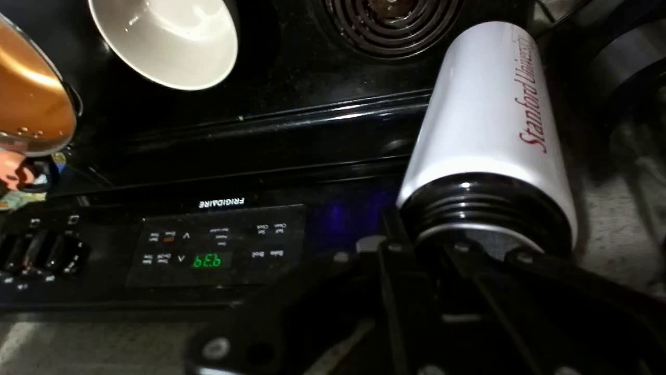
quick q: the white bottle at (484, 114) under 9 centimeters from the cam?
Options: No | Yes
No
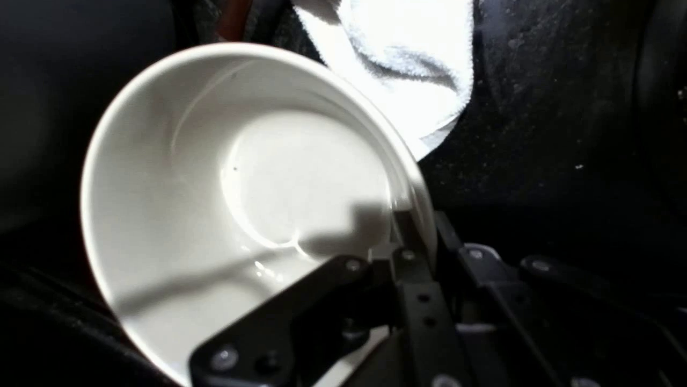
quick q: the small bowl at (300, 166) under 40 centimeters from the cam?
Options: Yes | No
Yes
